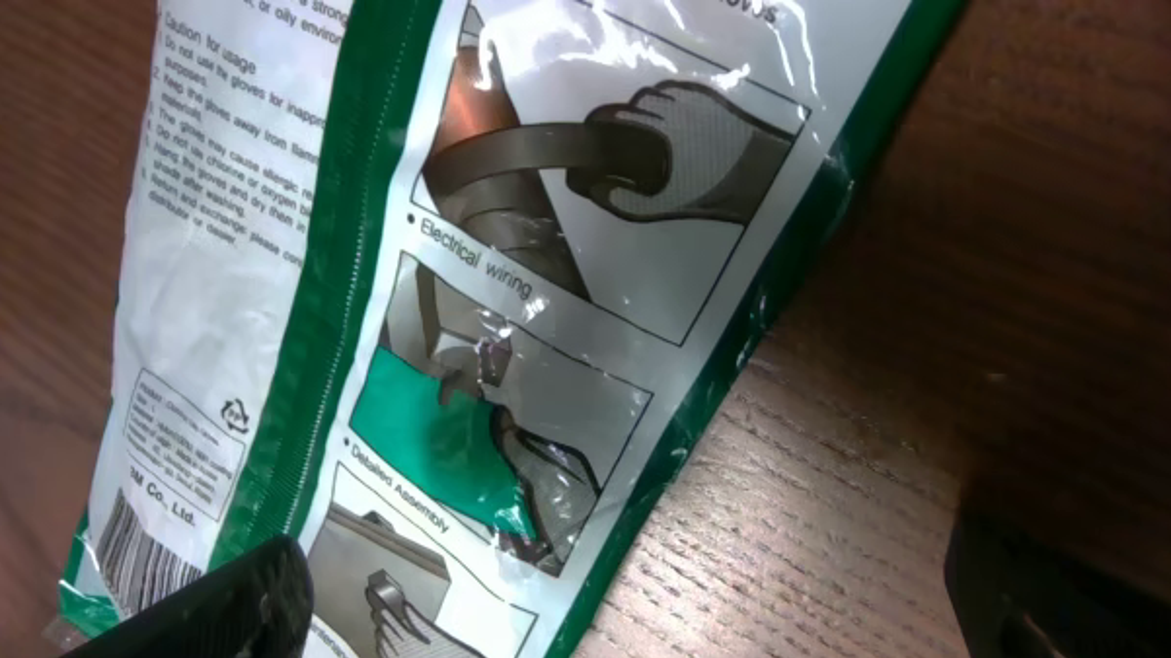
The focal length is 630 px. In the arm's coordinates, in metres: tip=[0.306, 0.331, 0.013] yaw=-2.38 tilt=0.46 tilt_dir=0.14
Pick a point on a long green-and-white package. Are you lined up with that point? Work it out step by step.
Long green-and-white package: pixel (486, 207)
Going straight down, the gripper lands at: (646, 533)
Gap right in the picture ≈ -0.025 m
Gap up in the picture ≈ 0.055 m
Picture right, in the arm's axes = (cos(yaw), sin(yaw)) = (cos(-2.38), sin(-2.38)) = (-0.724, -0.690)
Picture up, in the arm's axes = (-sin(yaw), cos(yaw)) = (0.690, -0.724)
Move = gap right · picture right + gap up · picture up = -0.025 · (-0.724, -0.690) + 0.055 · (0.690, -0.724) = (0.056, -0.023) m
New position = tip + move = (0.306, 0.331) + (0.056, -0.023) = (0.362, 0.308) m
Length of the move = √(0.056² + (-0.023)²) = 0.061 m
Lined up (within 0.02 m)? 0.061 ≥ 0.02, so no
